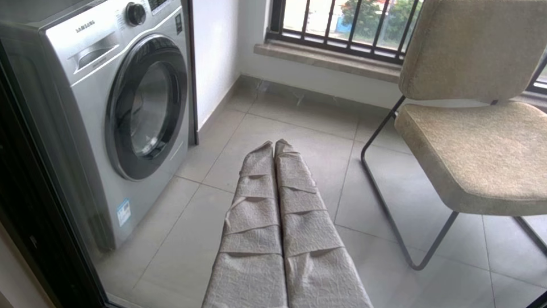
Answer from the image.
**Question:** the spot at pixel [521, 151] vs the silver washing machine seen at [117, 96], which is further away
**Answer:** the spot at pixel [521, 151]

**Question:** Based on this photo, what's the distance between the beige chair seen at [492, 136] and the silver washing machine seen at [117, 96]? (in m)
**Answer:** 1.26 meters

**Question:** Tell me whether the spot at pixel [416, 183] is closer to the camera than the spot at pixel [461, 281]. Yes or no?
**Answer:** no

**Question:** How far off is the spot at pixel [140, 253] from whoever took this picture? (in m)
**Answer:** 1.27 meters

**Question:** What depth would a depth sensor at the camera report for the beige chair seen at [492, 136]? (in m)
**Answer:** 1.37 meters

